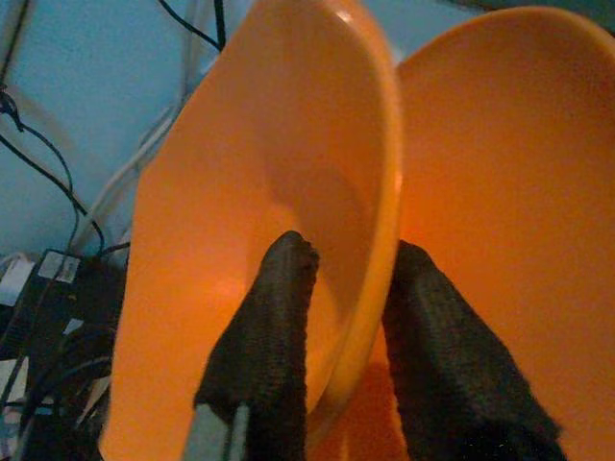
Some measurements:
**Question:** Along the viewing direction, how far away is the orange bowl at column 270, row 192? Roughly is fine.
**Answer:** about 18 centimetres

**Question:** Along the viewing direction, how far away is the surface at column 59, row 232? Roughly is fine.
**Answer:** about 46 centimetres

**Question:** Along the viewing direction, how far away is the surface at column 503, row 379? Roughly is fine.
**Answer:** about 6 centimetres

**Question:** Along the viewing direction, how far away is the surface at column 129, row 123? Roughly is fine.
**Answer:** about 40 centimetres

**Question:** Along the viewing direction, how far away is the surface at column 218, row 252? Roughly is fine.
**Answer:** about 21 centimetres

